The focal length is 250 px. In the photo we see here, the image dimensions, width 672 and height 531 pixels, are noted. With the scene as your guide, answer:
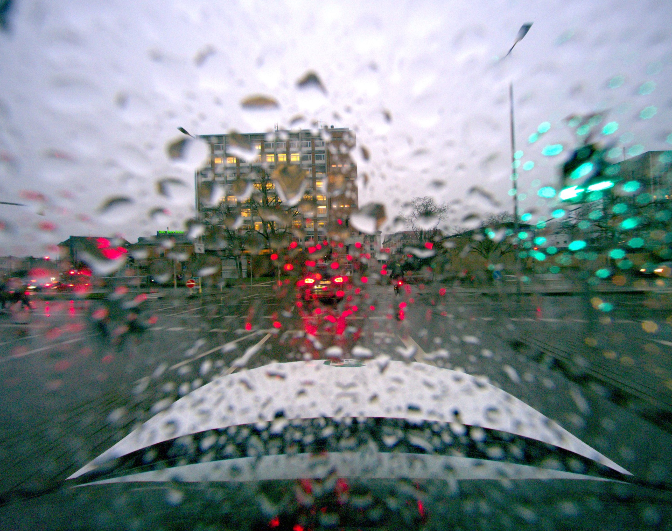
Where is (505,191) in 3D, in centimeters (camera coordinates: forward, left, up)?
(470, -307, 133)

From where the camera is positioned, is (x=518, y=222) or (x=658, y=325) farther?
(x=518, y=222)

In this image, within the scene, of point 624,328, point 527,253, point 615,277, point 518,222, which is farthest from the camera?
point 527,253

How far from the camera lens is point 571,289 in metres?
12.3

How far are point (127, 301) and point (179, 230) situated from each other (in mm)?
18625

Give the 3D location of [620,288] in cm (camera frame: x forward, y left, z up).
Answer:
(1240, -1378, -119)

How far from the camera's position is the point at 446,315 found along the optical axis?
7.41 metres

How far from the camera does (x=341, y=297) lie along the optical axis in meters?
10.7

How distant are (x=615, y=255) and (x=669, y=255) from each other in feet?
58.9

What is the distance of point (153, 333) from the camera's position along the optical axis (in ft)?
52.8

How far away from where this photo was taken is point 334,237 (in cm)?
6706

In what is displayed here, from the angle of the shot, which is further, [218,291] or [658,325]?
[218,291]

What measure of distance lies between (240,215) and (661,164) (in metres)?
71.9

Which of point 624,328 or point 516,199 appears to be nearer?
point 516,199

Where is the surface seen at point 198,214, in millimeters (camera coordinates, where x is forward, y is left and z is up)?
(19125, 10800, 3746)

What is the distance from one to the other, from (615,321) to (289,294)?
9.70 meters

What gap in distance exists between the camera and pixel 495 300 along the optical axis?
12.7 meters

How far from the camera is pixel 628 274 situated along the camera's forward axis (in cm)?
2332

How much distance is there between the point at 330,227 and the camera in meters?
67.1

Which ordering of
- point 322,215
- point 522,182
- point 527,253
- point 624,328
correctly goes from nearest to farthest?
point 522,182 → point 624,328 → point 527,253 → point 322,215

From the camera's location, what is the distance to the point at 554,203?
4303mm

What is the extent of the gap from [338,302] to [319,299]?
81 cm

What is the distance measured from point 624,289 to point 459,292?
7.11m
